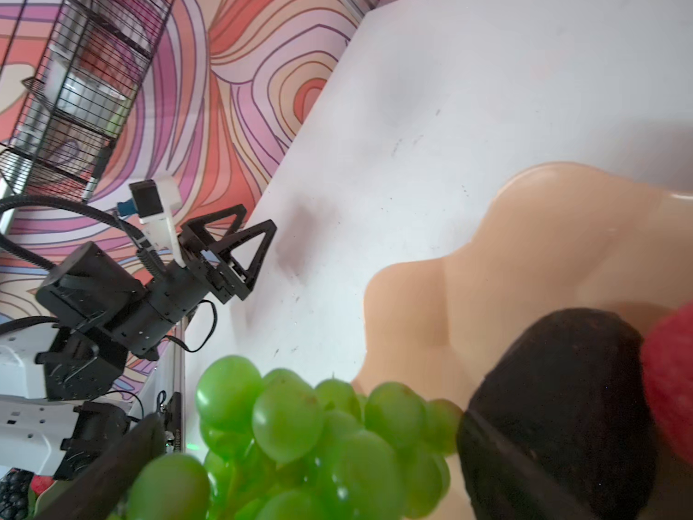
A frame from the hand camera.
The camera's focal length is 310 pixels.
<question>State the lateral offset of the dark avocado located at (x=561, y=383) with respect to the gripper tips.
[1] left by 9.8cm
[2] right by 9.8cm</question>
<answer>[2]</answer>
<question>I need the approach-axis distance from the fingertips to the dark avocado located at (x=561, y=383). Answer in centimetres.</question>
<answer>2.2cm</answer>
